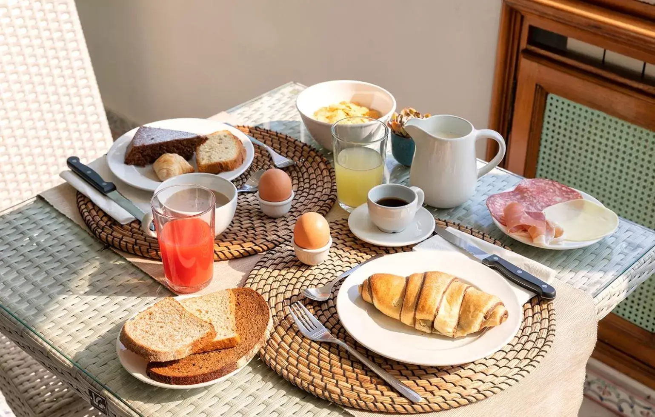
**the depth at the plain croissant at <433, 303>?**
Approx. 1.23 m.

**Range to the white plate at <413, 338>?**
Approx. 1.23 m.

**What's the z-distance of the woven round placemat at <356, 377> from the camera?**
Approx. 1.20 m.

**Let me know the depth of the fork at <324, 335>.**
Approx. 1.25 m.

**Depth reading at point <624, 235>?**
Approx. 1.43 m.

